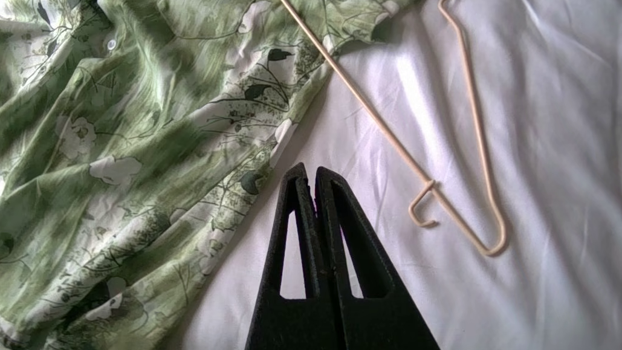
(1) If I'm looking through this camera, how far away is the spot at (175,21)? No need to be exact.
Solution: Estimated at 40 cm.
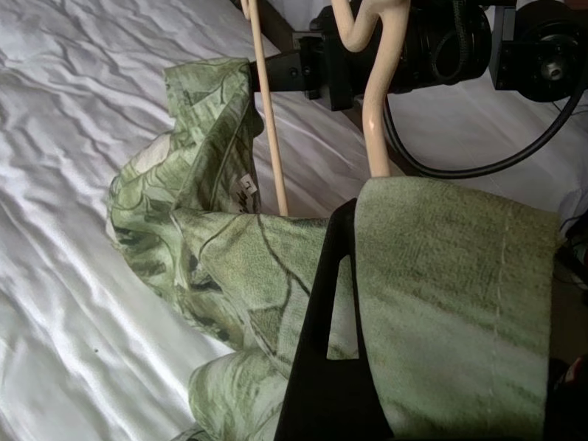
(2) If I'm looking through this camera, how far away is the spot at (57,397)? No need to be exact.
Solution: Estimated at 45 cm.
